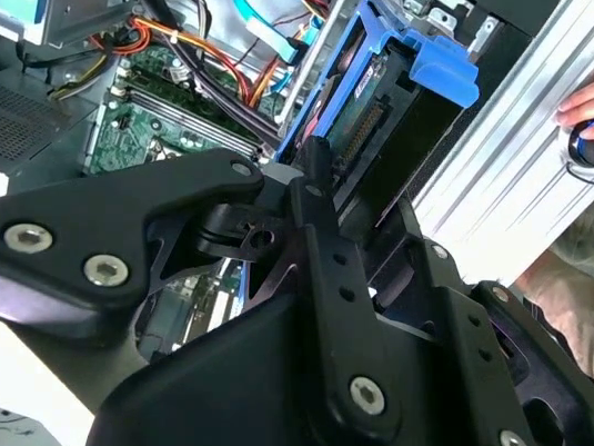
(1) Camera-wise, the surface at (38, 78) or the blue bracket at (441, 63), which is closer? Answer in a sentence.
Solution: Of the blue bracket at (441, 63) and the surface at (38, 78), the one nearer the lens is the blue bracket at (441, 63).
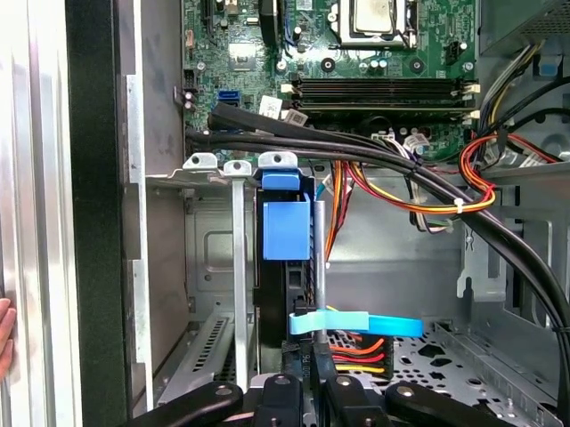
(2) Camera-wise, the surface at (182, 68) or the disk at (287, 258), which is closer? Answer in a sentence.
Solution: Of the disk at (287, 258) and the surface at (182, 68), the one nearer the lens is the disk at (287, 258).
